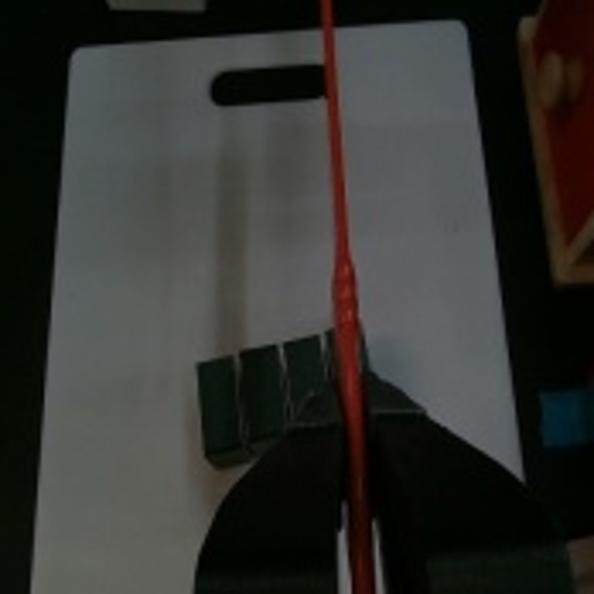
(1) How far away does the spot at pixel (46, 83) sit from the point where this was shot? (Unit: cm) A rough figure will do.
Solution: 39 cm.
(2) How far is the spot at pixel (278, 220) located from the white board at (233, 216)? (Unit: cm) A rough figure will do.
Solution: 3 cm.
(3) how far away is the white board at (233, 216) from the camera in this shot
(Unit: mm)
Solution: 345 mm.
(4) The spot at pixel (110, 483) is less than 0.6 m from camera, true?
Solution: Yes.
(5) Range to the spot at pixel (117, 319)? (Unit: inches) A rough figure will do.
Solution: 13 in.
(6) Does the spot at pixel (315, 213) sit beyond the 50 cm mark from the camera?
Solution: No.
